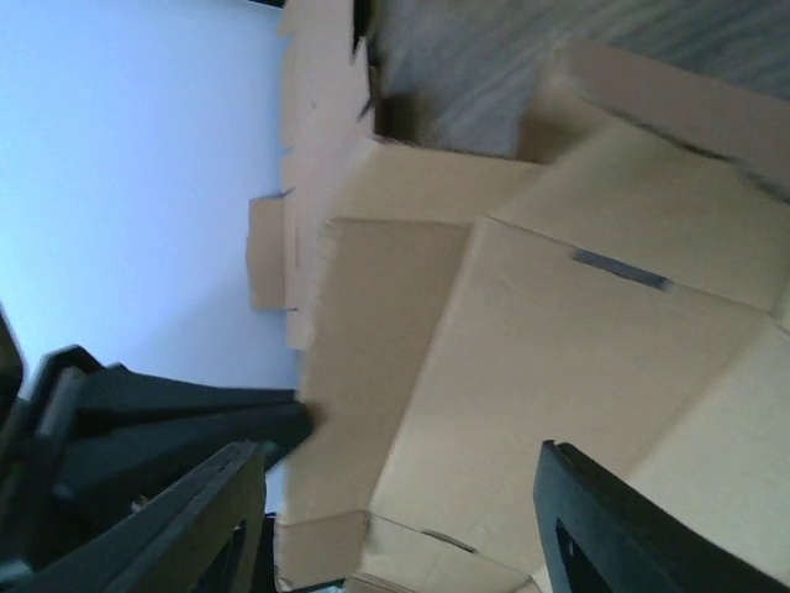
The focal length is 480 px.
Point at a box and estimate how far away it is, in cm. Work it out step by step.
Pixel: (605, 295)
Edges: (315, 312), (780, 325)
Size in pixels = √((780 - 315)² + (325 - 312)²) = 465 px
True size ≈ 14.2 cm
Distance = focal length × true size / size in pixels = 480 × 14.2 / 465 = 14.7 cm
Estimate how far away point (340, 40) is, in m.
0.509
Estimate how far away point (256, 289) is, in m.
0.767
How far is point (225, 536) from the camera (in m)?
0.076
